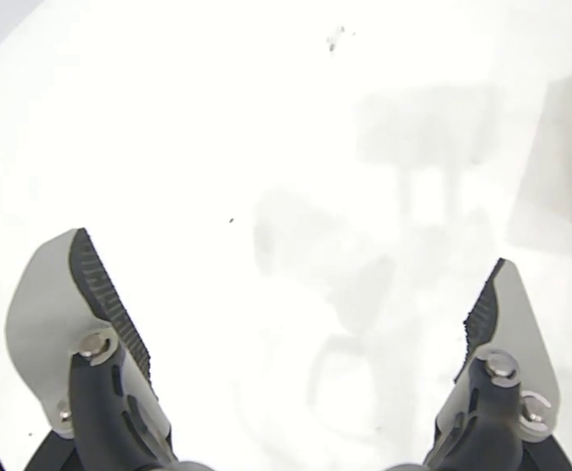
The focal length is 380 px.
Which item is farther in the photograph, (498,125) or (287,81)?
(287,81)

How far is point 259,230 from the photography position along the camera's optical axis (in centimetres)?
22.7

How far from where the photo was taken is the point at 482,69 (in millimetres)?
188

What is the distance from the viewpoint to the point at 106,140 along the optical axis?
250 mm

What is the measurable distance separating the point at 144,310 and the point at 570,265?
248 millimetres

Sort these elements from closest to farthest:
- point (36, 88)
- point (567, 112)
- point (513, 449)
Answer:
point (513, 449) → point (567, 112) → point (36, 88)

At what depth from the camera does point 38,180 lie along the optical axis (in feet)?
0.88

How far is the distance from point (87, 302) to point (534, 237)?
0.20 meters

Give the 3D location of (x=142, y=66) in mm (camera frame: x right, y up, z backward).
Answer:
(-88, 104, -239)

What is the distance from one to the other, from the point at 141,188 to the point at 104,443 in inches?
7.85

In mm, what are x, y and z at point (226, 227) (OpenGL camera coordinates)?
(-36, 4, -232)

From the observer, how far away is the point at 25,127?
0.877 feet

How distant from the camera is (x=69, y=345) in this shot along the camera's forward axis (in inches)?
3.07

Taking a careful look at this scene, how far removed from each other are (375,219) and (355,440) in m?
0.13

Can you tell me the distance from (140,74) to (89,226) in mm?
104

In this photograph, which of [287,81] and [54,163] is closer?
[287,81]

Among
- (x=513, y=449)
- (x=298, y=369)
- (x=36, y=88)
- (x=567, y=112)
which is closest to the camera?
(x=513, y=449)

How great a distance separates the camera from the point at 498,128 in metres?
0.19

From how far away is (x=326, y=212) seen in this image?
215 millimetres

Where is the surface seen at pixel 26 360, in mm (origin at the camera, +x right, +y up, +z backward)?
(-53, -26, -77)

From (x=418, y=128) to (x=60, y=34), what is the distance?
23.8cm

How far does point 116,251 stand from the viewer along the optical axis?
25.5 centimetres
